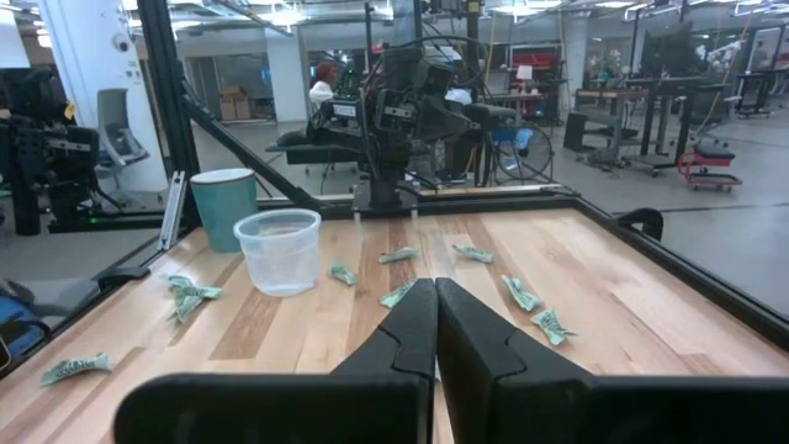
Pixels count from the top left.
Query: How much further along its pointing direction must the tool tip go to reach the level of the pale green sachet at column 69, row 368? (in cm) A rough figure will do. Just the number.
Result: 20
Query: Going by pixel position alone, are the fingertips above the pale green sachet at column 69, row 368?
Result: yes
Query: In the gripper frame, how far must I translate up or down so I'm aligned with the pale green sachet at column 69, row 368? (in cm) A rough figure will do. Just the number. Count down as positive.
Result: 20
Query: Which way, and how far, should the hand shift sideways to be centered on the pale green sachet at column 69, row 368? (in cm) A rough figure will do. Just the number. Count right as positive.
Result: -31
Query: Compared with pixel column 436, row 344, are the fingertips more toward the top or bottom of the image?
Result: top
